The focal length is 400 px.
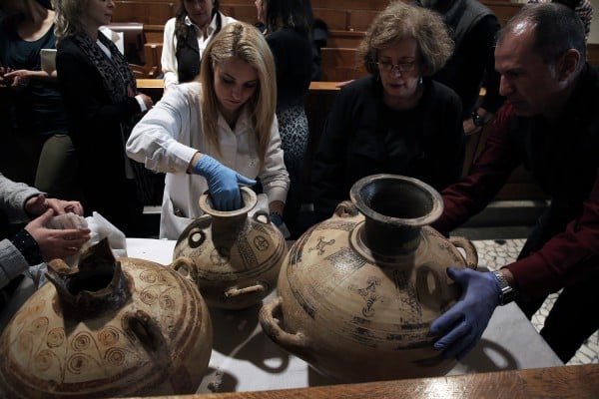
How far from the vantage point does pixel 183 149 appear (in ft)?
4.81

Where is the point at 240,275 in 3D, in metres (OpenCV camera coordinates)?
(-0.18, 0.23, 1.21)

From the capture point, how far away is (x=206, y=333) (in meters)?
0.97

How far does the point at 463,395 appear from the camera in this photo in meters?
0.67

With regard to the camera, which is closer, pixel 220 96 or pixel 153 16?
pixel 220 96

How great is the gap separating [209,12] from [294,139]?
0.91 m

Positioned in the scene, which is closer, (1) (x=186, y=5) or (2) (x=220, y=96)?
(2) (x=220, y=96)

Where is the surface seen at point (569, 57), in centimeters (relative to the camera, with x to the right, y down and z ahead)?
(87, -46, 130)

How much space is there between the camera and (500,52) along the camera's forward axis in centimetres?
138

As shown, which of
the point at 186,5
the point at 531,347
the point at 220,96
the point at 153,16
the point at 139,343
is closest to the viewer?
the point at 139,343

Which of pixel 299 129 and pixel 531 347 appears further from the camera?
pixel 299 129

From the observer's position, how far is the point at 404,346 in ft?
3.00

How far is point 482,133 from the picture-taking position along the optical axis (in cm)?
304

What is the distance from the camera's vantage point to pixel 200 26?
2377 millimetres

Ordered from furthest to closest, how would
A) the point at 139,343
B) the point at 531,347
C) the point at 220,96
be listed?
the point at 220,96 → the point at 531,347 → the point at 139,343

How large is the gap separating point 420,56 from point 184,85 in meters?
0.94

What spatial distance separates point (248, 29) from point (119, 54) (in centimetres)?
101

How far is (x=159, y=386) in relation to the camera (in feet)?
2.79

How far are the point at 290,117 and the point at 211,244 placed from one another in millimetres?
1119

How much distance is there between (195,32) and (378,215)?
6.35 ft

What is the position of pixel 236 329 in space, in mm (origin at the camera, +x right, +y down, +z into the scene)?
(-204, 419, 1301)

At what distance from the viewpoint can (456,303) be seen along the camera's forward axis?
0.98 m

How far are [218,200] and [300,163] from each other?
1.06m
